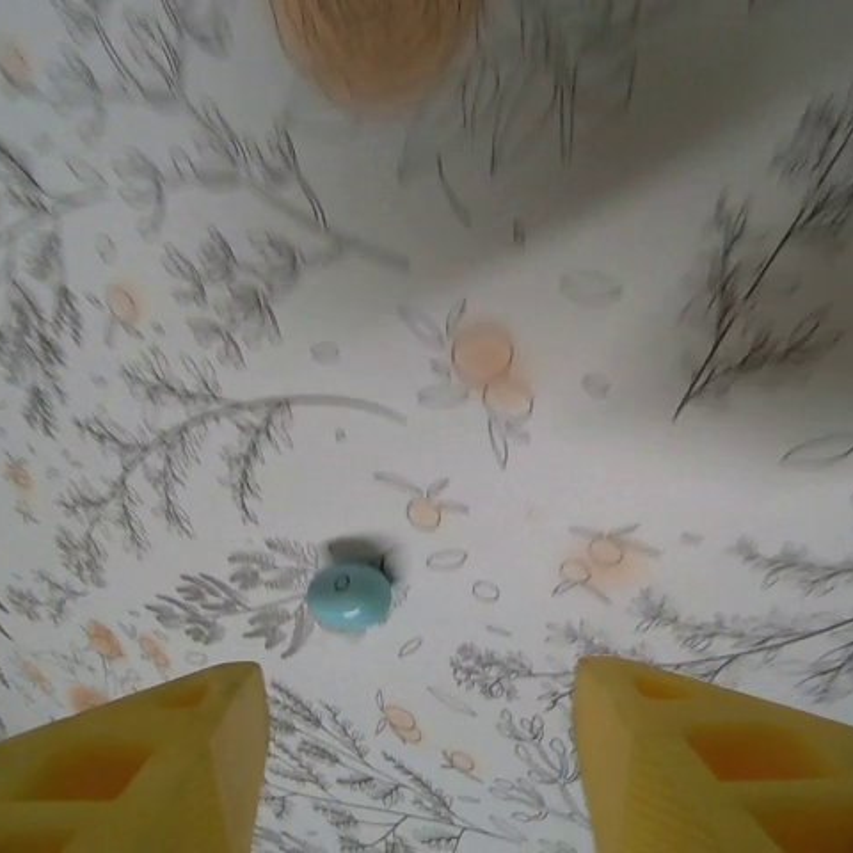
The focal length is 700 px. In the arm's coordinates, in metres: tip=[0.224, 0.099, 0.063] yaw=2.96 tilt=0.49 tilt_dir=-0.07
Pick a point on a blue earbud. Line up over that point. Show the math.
Blue earbud: at (349, 596)
Where the gripper would land: (550, 486)
Error right in the picture ≈ -0.041 m
Error up in the picture ≈ -0.036 m
Picture right, in the arm's axes = (cos(yaw), sin(yaw)) = (cos(2.96), sin(2.96)) = (-0.984, 0.181)
Picture up, in the arm's axes = (-sin(yaw), cos(yaw)) = (-0.181, -0.984)
Move = error right × picture right + error up × picture up = -0.041 × (-0.984, 0.181) + (-0.036) × (-0.181, -0.984) = (0.047, 0.028) m
New position = tip + move = (0.224, 0.099) + (0.047, 0.028) = (0.271, 0.127) m
Distance to move = √(0.047² + 0.028²) = 0.055 m
Lined up already (within 0.02 m)? 0.055 ≥ 0.02, so no
